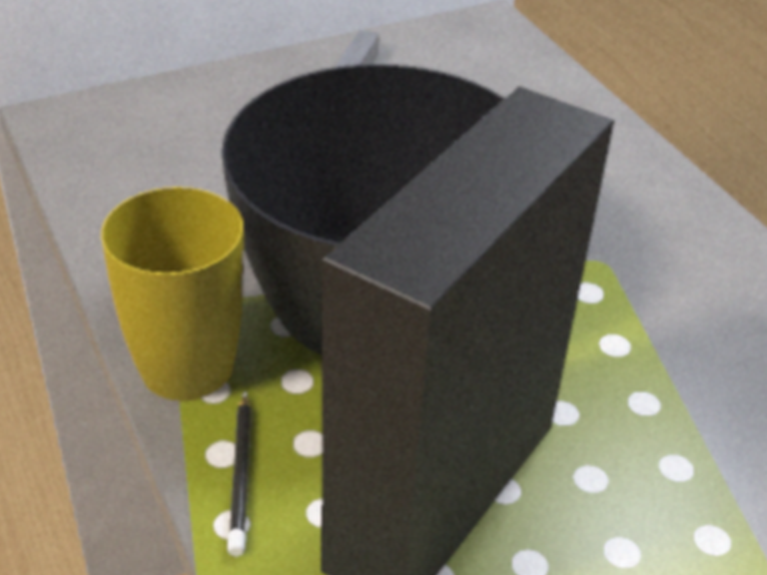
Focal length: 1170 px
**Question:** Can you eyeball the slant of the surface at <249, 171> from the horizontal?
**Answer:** 79 deg

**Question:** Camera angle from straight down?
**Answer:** 49 deg

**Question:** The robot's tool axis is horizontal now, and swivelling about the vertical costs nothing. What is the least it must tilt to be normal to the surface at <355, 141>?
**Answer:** 13 deg

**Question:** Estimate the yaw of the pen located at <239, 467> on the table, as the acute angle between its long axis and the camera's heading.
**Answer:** 5 deg

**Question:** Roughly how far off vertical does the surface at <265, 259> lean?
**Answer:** 11 deg

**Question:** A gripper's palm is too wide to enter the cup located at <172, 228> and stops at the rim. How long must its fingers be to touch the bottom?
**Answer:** 11.6 centimeters

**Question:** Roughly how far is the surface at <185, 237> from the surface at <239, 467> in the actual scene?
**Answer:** 16.1 centimeters

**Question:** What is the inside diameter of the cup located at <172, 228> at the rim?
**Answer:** 8.5 centimeters

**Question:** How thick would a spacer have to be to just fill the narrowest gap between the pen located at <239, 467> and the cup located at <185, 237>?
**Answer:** 1.7 centimeters

